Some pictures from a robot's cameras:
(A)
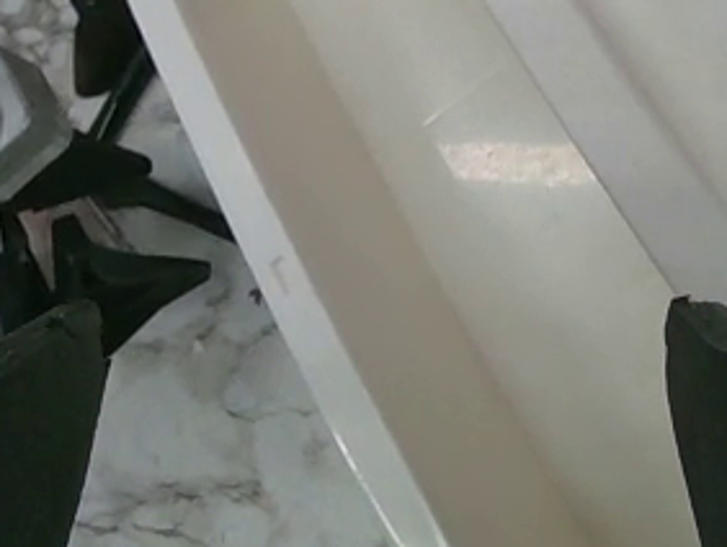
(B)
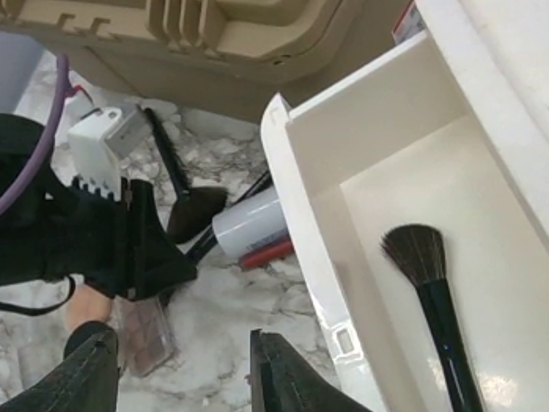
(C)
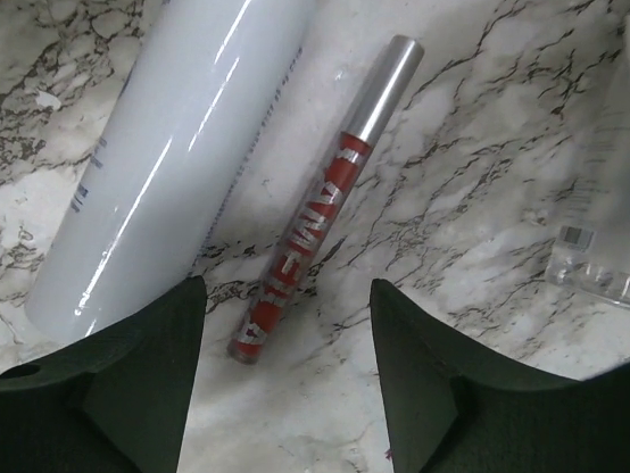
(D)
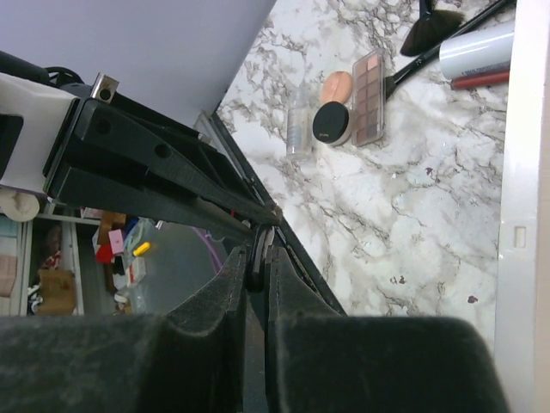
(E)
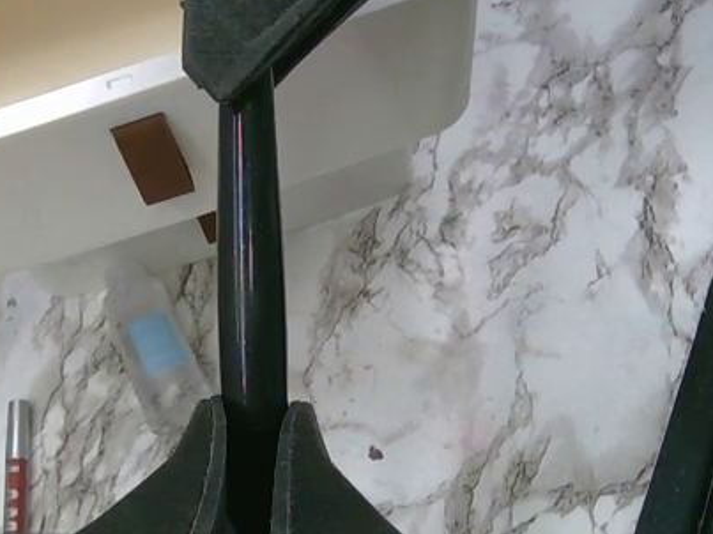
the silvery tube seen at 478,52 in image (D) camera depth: 34.3 centimeters.
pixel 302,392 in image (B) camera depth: 9.9 centimeters.
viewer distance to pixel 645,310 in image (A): 26.4 centimeters.
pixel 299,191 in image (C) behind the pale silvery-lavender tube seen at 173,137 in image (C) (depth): 4.6 centimeters.
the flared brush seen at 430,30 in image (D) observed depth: 41.8 centimeters.
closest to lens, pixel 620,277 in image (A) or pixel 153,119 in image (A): Pixel 620,277 in image (A).
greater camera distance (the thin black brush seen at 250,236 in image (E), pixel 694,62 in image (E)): Pixel 694,62 in image (E).
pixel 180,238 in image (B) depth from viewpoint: 60.6 centimeters.
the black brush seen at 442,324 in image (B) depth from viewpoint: 28.7 centimeters.
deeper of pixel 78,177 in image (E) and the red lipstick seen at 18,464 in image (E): The red lipstick seen at 18,464 in image (E).
